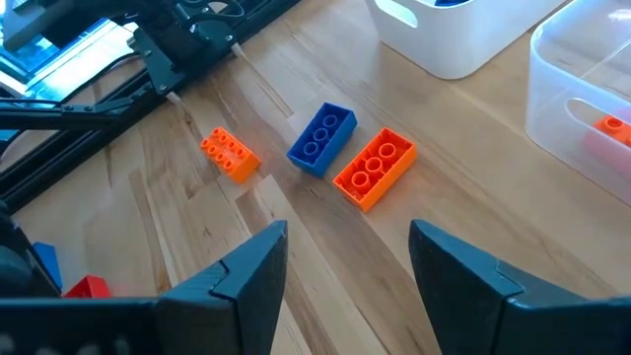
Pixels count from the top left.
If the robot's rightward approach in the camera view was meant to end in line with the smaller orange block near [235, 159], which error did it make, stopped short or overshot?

Overshot.

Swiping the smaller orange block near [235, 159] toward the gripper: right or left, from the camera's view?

Right.

